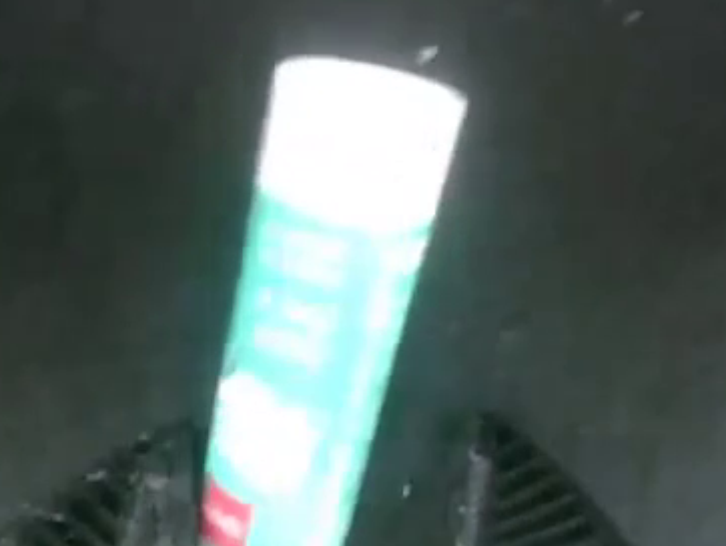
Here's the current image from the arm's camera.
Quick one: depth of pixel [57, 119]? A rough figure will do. 104 mm
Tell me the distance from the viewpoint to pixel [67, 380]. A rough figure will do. 116 mm
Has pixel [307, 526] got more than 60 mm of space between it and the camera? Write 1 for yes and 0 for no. 1
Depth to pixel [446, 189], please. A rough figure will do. 113 mm
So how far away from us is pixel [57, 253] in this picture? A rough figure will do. 110 mm
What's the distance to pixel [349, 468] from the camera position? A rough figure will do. 117 mm
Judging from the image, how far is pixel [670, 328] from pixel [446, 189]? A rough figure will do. 36 mm
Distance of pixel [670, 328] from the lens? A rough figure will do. 124 mm
